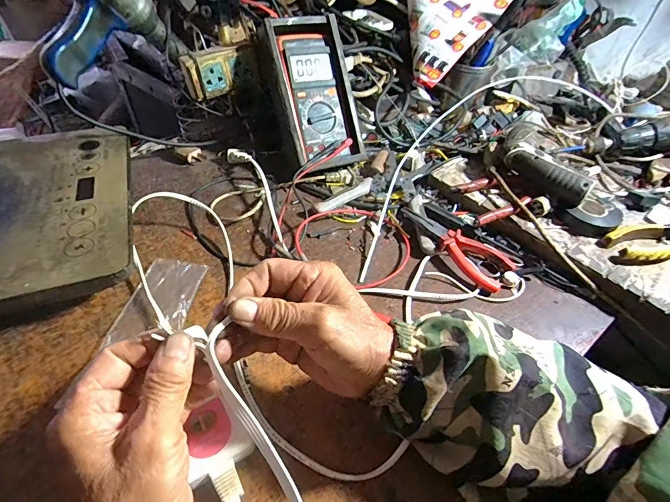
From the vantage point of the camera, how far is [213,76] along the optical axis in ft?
1.710

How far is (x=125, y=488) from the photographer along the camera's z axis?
18.9 centimetres

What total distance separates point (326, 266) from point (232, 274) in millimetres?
184

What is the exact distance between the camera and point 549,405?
0.263 meters

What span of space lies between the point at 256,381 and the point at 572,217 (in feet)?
1.377

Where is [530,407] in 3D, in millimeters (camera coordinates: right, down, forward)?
(136, 109, 261)

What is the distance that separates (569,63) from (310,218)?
2.181ft

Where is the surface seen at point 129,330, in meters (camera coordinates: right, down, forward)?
(-0.196, 0.076, 0.365)

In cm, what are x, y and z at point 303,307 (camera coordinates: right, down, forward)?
(-2.1, 3.8, 25.5)

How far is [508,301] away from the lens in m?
0.426

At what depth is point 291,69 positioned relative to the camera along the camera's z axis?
519mm

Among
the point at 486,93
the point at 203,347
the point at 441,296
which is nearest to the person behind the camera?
the point at 203,347

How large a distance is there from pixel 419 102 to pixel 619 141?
0.322m

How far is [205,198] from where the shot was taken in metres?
0.521

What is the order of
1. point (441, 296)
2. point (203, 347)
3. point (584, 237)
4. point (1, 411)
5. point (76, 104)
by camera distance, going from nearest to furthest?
point (203, 347), point (1, 411), point (441, 296), point (584, 237), point (76, 104)

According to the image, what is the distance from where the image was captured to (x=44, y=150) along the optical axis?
46.3cm

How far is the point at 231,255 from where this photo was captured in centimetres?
43.8

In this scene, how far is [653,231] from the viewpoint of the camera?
0.465 m

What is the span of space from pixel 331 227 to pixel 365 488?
0.963ft

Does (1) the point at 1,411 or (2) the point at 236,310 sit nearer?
(2) the point at 236,310

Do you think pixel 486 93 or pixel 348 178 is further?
pixel 486 93

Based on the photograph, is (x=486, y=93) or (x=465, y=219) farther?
(x=486, y=93)

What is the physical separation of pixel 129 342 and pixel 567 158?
63.1 cm
